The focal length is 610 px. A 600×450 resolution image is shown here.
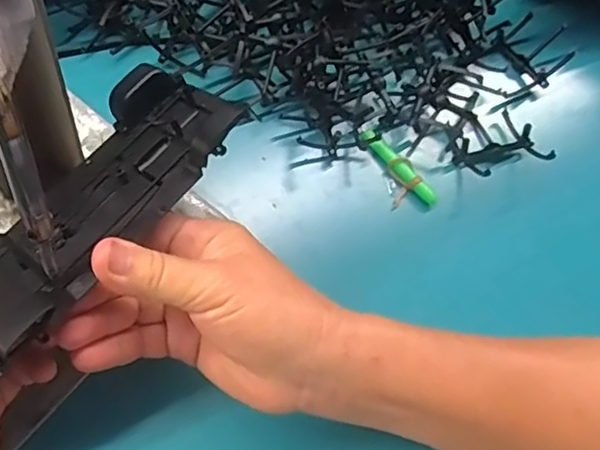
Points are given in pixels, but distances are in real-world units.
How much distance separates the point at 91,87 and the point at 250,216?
15.0 cm

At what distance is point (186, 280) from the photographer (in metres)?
0.269

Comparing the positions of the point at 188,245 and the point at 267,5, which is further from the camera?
the point at 267,5

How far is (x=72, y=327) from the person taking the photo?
267 millimetres

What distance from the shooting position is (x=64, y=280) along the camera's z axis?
0.884 ft

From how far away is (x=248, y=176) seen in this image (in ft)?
1.295

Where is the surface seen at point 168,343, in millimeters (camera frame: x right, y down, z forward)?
(-68, 60, 306)

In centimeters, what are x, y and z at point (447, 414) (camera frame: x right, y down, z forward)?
(6.4, 8.5, 29.6)

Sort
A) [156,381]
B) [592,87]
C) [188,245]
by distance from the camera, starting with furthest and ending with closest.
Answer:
[592,87] > [156,381] > [188,245]

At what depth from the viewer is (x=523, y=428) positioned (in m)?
0.302

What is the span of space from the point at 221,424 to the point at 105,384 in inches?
2.70

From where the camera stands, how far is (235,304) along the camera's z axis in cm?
26.6

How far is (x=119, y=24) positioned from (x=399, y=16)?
20.3cm

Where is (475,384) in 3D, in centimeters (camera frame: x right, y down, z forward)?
(7.5, 7.0, 29.3)

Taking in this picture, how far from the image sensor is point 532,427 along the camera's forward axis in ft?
0.989

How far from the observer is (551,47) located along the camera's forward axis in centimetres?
53.0

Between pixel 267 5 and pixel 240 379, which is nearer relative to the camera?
pixel 240 379

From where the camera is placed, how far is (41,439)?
12.18 inches

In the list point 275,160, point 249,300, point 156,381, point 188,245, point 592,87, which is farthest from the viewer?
point 592,87

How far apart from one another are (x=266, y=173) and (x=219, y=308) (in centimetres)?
15.4

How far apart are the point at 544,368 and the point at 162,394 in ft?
0.629

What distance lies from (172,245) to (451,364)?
0.139m

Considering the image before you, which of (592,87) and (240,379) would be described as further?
(592,87)
